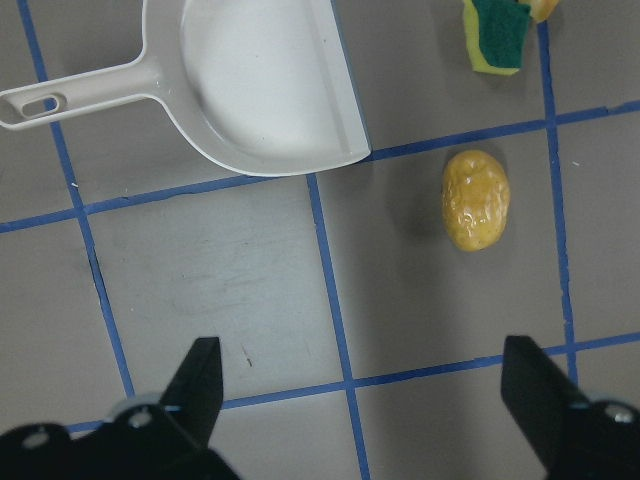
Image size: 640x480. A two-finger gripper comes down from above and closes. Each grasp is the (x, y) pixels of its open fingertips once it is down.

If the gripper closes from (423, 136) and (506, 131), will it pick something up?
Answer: No

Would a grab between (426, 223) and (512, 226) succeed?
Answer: Yes

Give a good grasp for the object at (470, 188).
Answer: [[430, 200], [513, 201]]

